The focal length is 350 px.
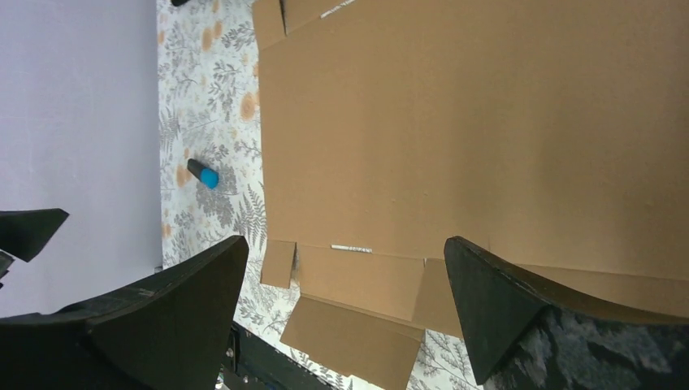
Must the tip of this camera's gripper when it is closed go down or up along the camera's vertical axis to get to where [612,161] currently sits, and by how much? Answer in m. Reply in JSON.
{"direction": "up", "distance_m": 0.041}

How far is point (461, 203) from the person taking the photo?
283mm

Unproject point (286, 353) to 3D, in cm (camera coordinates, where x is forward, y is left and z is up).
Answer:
(46.9, 8.2, -20.7)

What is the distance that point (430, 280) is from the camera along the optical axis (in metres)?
0.297

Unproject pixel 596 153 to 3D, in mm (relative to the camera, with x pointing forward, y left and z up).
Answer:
(218, -156, 29)

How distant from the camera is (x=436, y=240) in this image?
0.301 m

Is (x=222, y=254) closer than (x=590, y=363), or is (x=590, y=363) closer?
(x=590, y=363)

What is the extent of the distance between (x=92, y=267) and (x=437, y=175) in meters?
0.782

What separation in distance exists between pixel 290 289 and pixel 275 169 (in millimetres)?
157

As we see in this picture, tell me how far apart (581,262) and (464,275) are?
14.9 centimetres

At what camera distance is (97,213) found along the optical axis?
738 mm

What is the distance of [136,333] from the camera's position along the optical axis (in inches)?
2.86

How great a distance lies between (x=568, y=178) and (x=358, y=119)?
19.6 centimetres

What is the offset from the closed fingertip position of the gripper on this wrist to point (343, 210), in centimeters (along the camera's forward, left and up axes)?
(22.8, 0.4, 0.7)

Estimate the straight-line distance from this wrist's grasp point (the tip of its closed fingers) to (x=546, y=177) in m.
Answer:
0.167

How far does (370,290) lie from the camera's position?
14.07 inches

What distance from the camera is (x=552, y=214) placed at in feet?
0.778

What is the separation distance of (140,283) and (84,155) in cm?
79.6

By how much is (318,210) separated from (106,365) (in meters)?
0.342

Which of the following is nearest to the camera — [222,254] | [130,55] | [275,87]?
[222,254]

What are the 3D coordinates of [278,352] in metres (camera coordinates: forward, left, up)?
(0.482, 0.096, -0.211)

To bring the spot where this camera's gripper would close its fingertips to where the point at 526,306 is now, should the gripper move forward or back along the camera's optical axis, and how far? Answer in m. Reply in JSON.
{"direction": "back", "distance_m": 0.067}

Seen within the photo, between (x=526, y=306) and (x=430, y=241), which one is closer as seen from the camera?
(x=526, y=306)

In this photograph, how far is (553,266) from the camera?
0.238m

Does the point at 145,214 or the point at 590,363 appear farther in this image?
the point at 145,214

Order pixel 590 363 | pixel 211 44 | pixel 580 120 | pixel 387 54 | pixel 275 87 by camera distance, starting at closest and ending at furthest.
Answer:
pixel 590 363
pixel 580 120
pixel 387 54
pixel 275 87
pixel 211 44

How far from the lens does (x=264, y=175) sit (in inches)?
18.70
